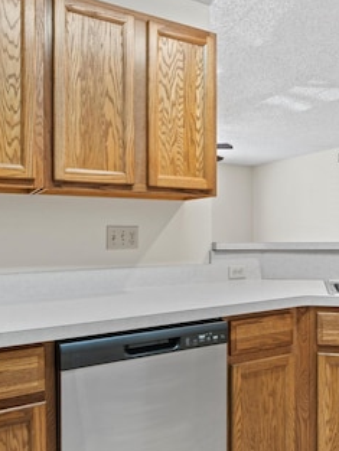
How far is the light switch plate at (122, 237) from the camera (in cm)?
229.9
